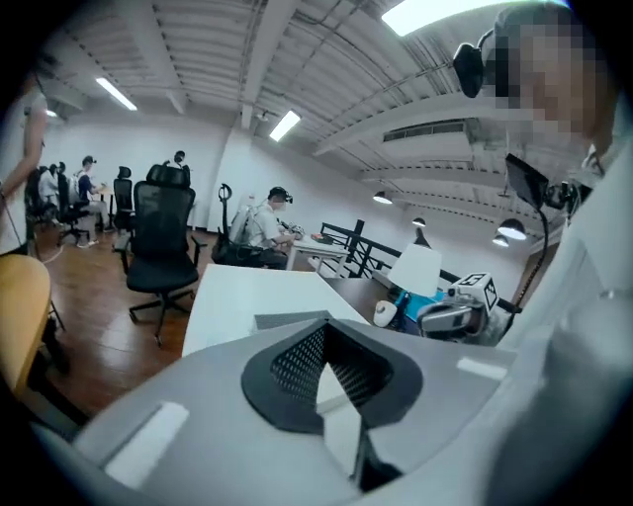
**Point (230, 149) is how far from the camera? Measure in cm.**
approximately 263 cm

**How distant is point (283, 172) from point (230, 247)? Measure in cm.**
approximately 276 cm

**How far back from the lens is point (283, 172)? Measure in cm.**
approximately 333 cm

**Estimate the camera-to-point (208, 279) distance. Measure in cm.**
approximately 50 cm

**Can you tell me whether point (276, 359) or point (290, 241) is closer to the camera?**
point (276, 359)

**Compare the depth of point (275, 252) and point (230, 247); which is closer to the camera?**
point (230, 247)

